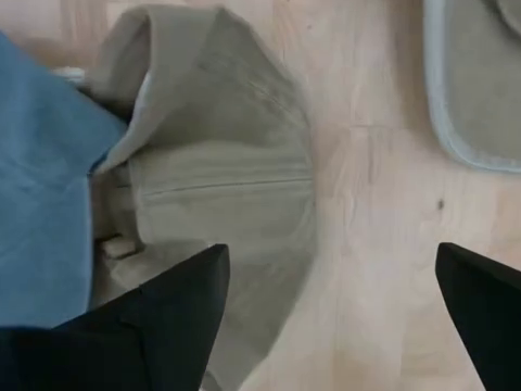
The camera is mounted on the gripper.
Q1. In which direction and by how much should the end effector translate sideways to align with the blue hat in centimetres?
A1. left 13

Q2. How far forward, along the gripper's axis, is the cloth at pixel (x=206, y=166) from the tips of the jaws in centimetres?
A2. 8

Q3. gripper axis vs the cloth at pixel (x=206, y=166): inside 2.4 centimetres?
A3. No

Q4. Distance from the jaw tips to the blue hat along the approach axis in centimetres?
A4. 5

Q5. In the wrist-mounted camera's picture, how far above or below the tool's aim does the blue hat appear in centimetres?
A5. up 3

